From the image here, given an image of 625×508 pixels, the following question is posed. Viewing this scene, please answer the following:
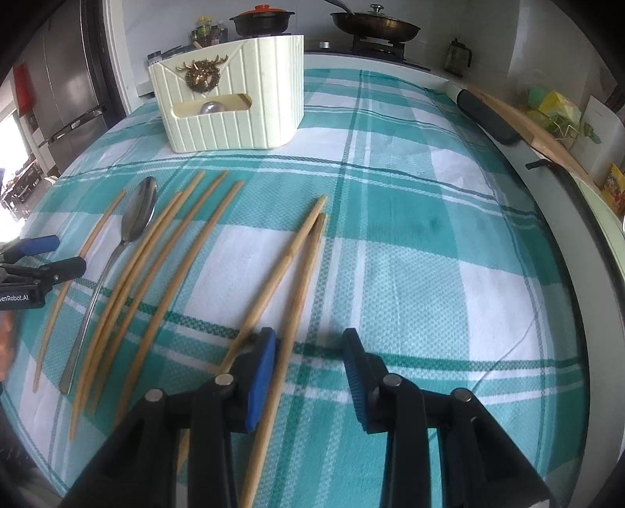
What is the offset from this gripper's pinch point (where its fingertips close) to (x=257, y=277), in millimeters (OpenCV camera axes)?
(-33, -32, 17)

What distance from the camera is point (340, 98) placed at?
1.099ft

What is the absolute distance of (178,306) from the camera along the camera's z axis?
0.13 metres

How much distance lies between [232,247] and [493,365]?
19.3 centimetres

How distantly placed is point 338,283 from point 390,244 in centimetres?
5.0

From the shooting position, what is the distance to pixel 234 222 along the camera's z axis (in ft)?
0.56

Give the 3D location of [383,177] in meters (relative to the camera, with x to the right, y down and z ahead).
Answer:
(0.069, -0.086, 0.204)

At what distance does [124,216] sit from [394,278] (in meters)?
0.23

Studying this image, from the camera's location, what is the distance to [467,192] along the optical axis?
200 mm

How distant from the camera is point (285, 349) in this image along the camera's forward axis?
12.0 cm

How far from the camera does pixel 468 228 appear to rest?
172mm

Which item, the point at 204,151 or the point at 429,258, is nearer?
the point at 429,258

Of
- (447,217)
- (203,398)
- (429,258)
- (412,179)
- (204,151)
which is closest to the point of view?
(203,398)

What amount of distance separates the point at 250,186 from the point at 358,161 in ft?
0.35

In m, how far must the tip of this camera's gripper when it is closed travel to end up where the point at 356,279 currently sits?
0.04

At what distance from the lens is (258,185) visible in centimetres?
19.6

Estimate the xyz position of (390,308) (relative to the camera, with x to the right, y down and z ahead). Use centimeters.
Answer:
(4.8, 2.3, 13.4)

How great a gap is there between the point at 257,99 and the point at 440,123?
12.24 inches

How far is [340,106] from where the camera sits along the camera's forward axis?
1.018ft

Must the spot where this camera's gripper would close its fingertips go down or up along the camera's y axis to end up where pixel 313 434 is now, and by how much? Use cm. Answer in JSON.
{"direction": "down", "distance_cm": 4.4}

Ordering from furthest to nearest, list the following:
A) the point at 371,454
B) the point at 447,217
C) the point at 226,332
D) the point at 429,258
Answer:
1. the point at 447,217
2. the point at 429,258
3. the point at 226,332
4. the point at 371,454

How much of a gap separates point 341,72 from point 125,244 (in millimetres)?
634

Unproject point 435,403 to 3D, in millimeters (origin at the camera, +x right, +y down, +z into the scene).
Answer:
(42, 44, 63)

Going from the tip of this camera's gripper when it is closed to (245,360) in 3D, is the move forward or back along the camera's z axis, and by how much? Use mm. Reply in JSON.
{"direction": "back", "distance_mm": 44}

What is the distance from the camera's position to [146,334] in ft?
0.39

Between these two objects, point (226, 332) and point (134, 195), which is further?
point (134, 195)

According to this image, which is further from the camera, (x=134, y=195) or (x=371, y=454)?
(x=134, y=195)
